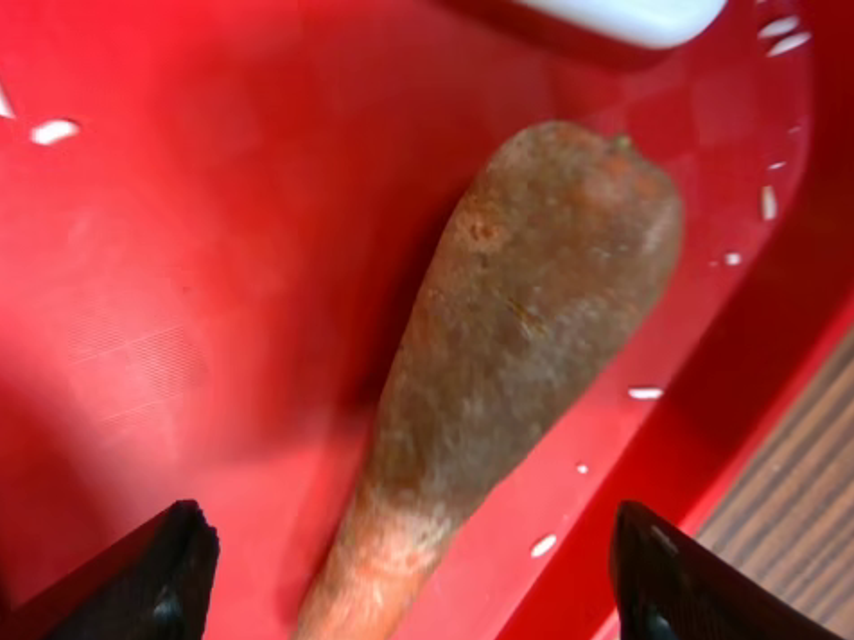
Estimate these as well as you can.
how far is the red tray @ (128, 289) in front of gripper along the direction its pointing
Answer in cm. 2.4
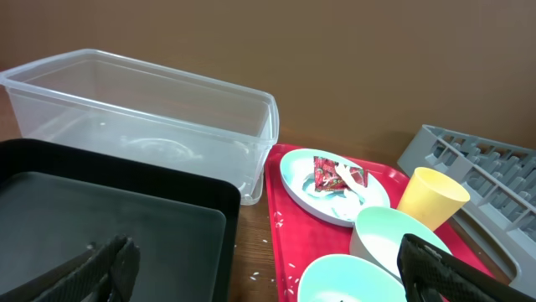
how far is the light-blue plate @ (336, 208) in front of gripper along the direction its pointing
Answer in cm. 24.9
